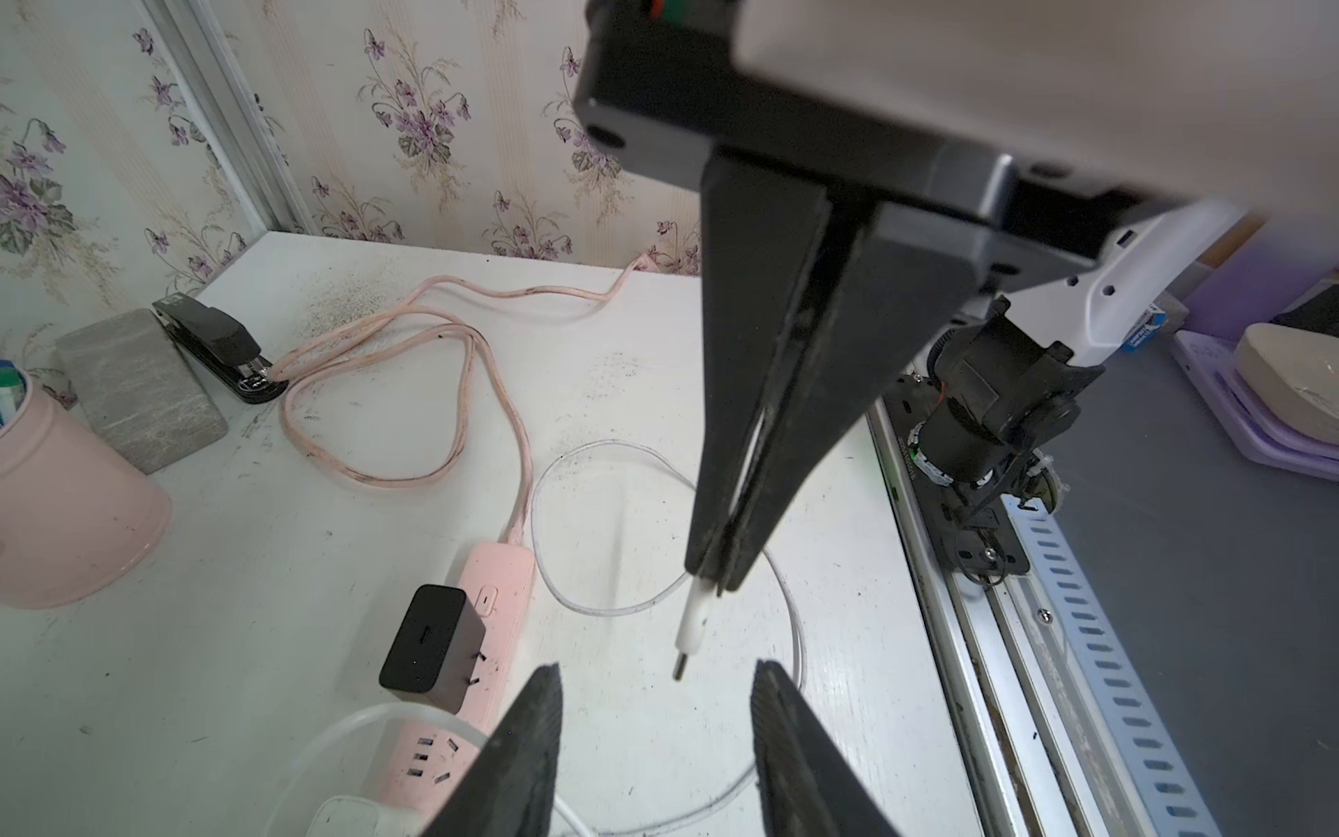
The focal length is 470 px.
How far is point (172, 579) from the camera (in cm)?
31.8
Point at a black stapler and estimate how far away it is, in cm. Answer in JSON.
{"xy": [217, 349], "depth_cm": 38.1}
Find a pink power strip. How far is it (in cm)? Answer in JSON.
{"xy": [500, 600], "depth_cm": 30.1}
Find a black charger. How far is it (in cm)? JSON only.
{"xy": [434, 644], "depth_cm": 23.5}
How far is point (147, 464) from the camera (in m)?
0.357
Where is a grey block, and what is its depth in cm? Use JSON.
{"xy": [139, 390], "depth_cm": 37.0}
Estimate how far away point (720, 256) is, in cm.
8.0
